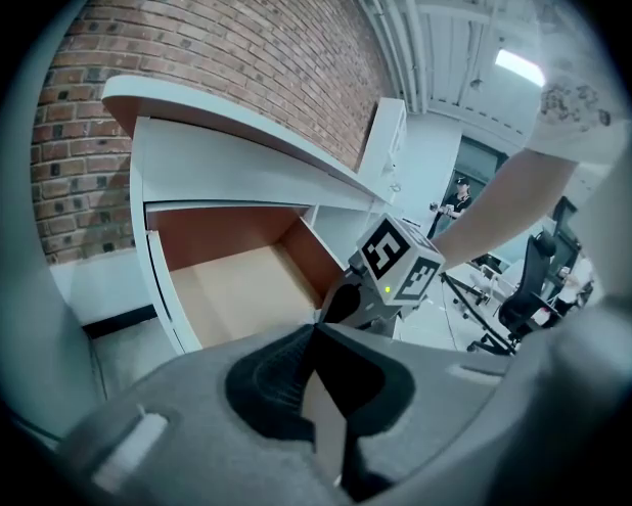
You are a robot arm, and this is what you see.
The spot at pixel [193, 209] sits 14.9 cm from the camera.
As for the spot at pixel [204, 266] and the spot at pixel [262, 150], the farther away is the spot at pixel [204, 266].
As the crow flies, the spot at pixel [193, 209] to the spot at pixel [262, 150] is 11.2 cm.
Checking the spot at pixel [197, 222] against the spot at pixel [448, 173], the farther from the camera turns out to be the spot at pixel [448, 173].
